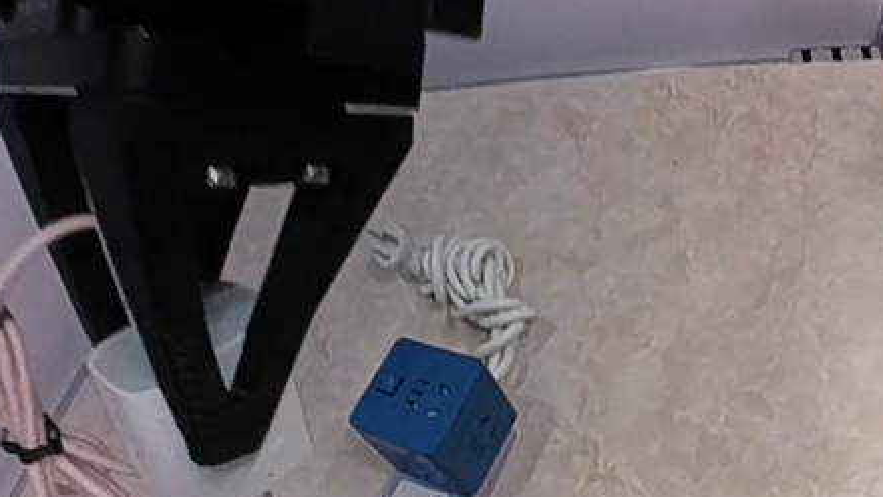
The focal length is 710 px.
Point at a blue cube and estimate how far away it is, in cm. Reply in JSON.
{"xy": [431, 411], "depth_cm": 35.3}
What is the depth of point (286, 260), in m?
0.135
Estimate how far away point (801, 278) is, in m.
0.429
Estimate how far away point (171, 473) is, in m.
0.133
